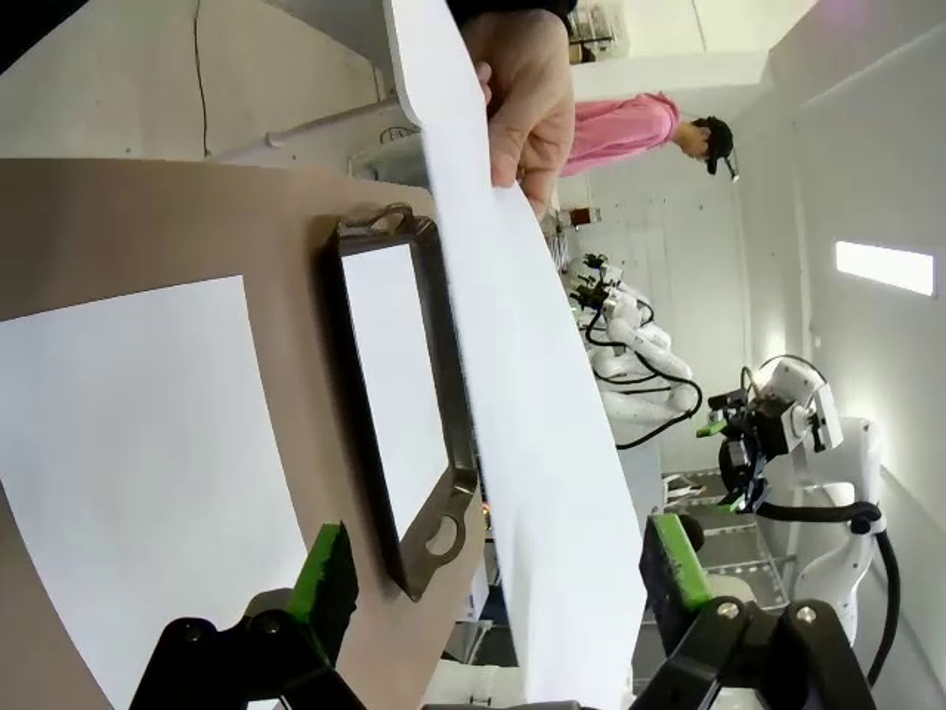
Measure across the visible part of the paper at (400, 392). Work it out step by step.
True size ~ 30.0 cm
Edge pixels: (375, 250), (421, 506)
Apparent size = sqrt((421 - 375)**2 + (506 - 250)**2) = 260 px
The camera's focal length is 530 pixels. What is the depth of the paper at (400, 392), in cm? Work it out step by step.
Depth = focal length * true size / apparent size = 530 * 30.0 / 260 = 61.2 cm
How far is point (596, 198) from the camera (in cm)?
491.2
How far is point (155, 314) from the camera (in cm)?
26.8
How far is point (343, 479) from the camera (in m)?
0.46
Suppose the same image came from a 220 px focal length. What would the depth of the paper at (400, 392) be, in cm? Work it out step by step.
Depth = focal length * true size / apparent size = 220 * 30.0 / 260 = 25.4 cm
